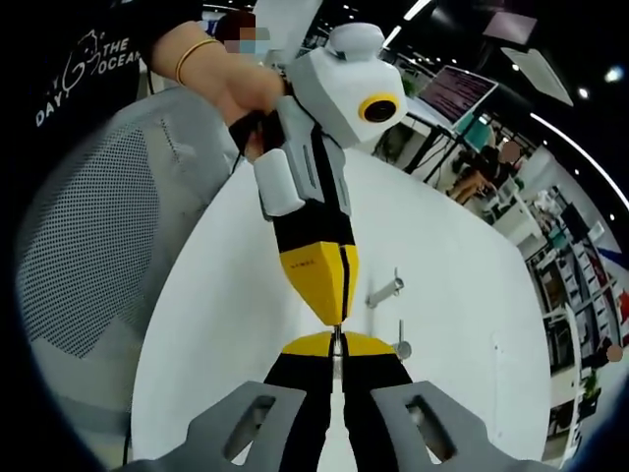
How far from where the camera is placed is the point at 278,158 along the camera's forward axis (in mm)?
89

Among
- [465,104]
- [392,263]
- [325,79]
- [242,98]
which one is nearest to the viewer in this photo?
[325,79]

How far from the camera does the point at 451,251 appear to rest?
41.1 centimetres

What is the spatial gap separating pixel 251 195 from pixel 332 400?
293 millimetres

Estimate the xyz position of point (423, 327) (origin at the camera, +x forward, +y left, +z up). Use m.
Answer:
(0.266, -0.142, -0.130)

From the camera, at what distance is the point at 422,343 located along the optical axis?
24.9cm

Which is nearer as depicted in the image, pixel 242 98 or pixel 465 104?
pixel 242 98

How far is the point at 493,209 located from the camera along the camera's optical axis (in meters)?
2.721

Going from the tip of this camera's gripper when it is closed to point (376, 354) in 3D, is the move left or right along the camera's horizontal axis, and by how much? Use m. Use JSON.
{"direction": "right", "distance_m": 0.018}

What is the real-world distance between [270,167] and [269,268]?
0.555ft

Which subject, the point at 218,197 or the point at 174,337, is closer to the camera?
the point at 174,337

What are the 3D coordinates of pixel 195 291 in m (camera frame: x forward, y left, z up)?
(0.187, 0.143, -0.055)

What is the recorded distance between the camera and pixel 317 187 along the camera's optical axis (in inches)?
4.20

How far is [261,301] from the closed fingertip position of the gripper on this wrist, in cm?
11.6

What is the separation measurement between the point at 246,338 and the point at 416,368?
8.56 inches

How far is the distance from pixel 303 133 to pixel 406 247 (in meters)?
0.303

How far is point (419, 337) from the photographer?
25.4 cm

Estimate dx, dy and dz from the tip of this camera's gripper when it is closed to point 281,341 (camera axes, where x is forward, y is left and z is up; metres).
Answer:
(0.069, 0.052, -0.044)

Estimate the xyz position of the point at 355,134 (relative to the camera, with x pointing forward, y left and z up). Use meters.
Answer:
(0.139, -0.021, 0.078)

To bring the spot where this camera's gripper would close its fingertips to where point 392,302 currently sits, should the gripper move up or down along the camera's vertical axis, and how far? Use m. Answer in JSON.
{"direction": "down", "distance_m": 0.026}

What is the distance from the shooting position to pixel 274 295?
222 millimetres

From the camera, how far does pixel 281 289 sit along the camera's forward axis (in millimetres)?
230

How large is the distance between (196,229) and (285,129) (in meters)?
0.205

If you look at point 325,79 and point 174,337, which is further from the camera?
point 174,337

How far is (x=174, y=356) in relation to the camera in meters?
0.139

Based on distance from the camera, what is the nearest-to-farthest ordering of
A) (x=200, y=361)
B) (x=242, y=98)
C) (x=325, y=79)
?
(x=325, y=79)
(x=242, y=98)
(x=200, y=361)

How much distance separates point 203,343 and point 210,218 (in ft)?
0.524
